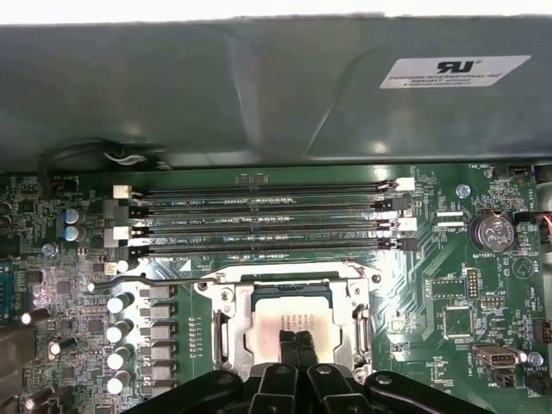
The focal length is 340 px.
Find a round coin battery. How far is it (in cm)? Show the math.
Pixel: (492, 231)
Opposite edges: (492, 210), (492, 252)
Span in pixels = 252 - 210 = 42 px
True span ≈ 2.3 cm
Distance from the camera = focal length · true span / span in pixels = 340 · 2.3 / 42 = 18.6 cm
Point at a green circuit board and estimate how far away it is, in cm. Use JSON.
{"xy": [431, 294], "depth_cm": 18.8}
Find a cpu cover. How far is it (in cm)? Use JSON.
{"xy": [231, 331], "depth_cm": 17.6}
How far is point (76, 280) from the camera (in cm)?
18.2
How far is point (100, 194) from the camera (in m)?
0.185
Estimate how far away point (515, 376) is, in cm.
18.7
